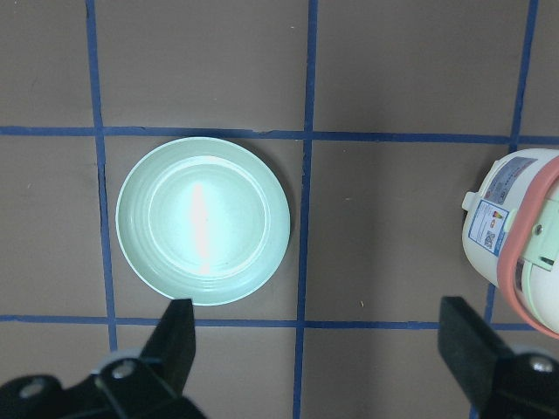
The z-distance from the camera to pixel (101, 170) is 47 centimetres.
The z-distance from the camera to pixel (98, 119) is 47 centimetres.
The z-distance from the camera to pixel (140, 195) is 47 centimetres.
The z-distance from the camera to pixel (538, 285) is 33 centimetres.
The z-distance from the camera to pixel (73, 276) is 49 centimetres.
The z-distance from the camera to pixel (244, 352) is 51 centimetres.
